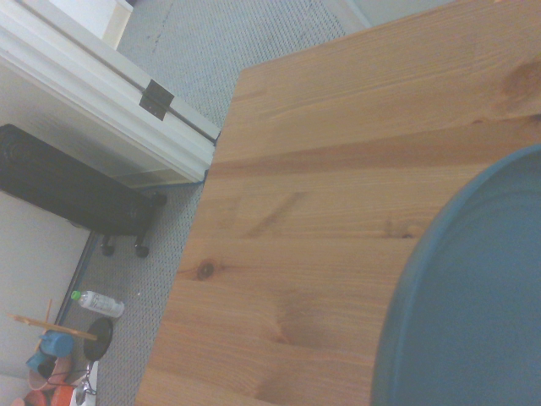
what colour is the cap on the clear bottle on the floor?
bright green
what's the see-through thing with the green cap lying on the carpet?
it's a clear plastic bottle.
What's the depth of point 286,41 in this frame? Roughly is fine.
6 ft
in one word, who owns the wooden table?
can't tell
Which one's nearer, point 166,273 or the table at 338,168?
The table at 338,168
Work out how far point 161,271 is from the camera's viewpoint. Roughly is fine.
6 ft
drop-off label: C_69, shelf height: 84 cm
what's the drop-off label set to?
C_69
